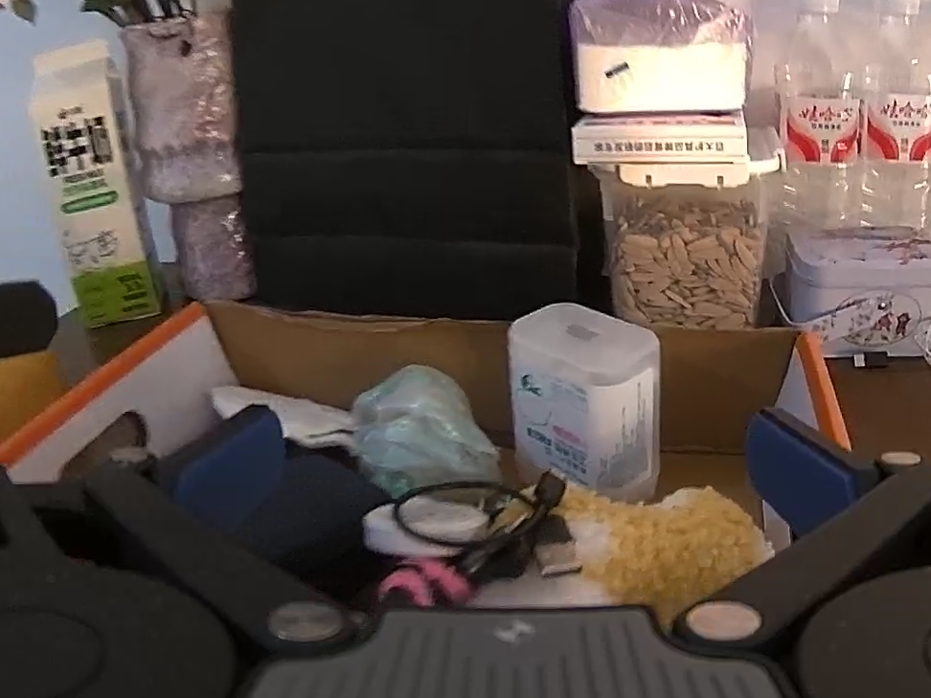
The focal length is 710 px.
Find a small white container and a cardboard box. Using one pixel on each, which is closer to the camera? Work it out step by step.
Small white container: pixel (580, 368), depth ≈ 28.0 cm
Cardboard box: pixel (149, 394), depth ≈ 33.5 cm
Comparison: 28.0 < 33.5
Closer: small white container
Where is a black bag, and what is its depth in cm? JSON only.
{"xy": [399, 1], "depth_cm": 44.9}
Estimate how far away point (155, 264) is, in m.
0.577
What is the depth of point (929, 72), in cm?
44.6
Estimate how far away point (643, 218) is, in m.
0.452
